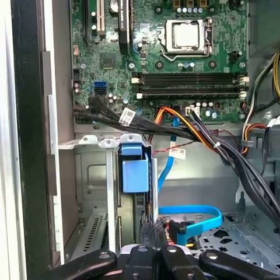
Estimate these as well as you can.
The estimated depth of the disk at <134, 170> from the camera is nineteen centimetres.
The spot at <12, 272> and the disk at <134, 170> are thirty-one centimetres apart.
The distance between the lens and the spot at <12, 272> is thirty-five centimetres.
The segment joining the spot at <258, 138> and the spot at <29, 55> has a length of twenty-seven centimetres.
The spot at <80, 148> lies at a distance from the spot at <241, 136> of about twenty-four centimetres.
Comparing the spot at <258, 138> and the spot at <24, 25>, the more distant object is the spot at <258, 138>.
In this image, the depth of the spot at <29, 55> is roughly sixteen centimetres.
